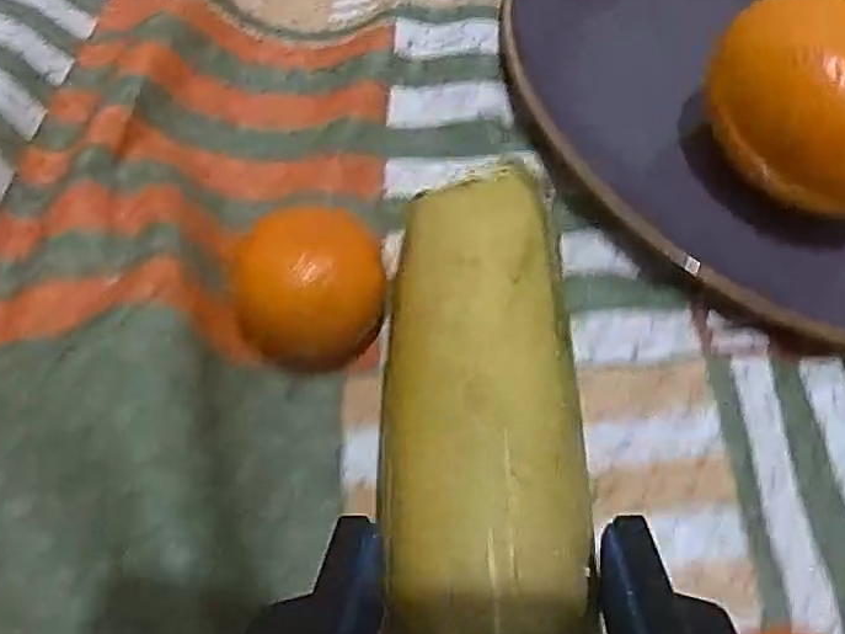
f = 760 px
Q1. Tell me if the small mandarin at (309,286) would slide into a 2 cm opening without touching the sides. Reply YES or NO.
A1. NO

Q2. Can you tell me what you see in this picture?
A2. A long yellowish-green object sits between my gripper's dark fingers on a striped cloth, with a round orange fruit to its left and another on a dark plate at the upper right.

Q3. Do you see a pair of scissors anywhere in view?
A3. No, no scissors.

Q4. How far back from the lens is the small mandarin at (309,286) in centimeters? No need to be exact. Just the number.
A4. 15

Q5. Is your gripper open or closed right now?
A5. Open, around a yellowish object.

